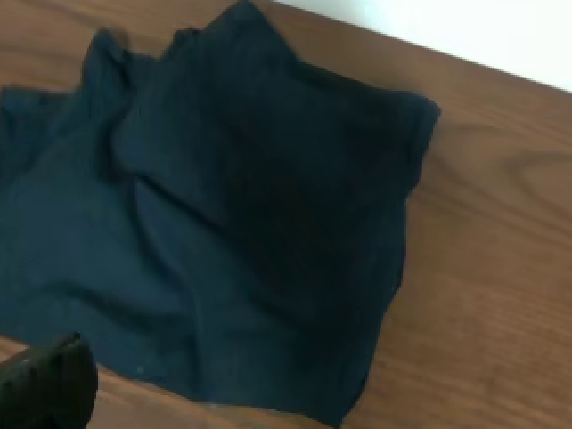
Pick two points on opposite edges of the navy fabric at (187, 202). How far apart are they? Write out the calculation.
True size: about 26.9 cm
Edges: (131, 376), (252, 5)
Size in the image = sqrt((252 - 131)^2 + (376 - 5)^2) = 390 px
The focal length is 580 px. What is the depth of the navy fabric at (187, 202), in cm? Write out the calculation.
Depth = focal length * true size / size in the image = 580 * 26.9 / 390 = 40.0 cm
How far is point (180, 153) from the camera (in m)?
0.395
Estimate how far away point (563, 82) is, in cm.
54.8
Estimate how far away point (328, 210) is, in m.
0.410
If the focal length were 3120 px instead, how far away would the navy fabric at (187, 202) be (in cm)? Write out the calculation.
Depth = focal length * true size / size in the image = 3120 * 26.9 / 390 = 215.2 cm
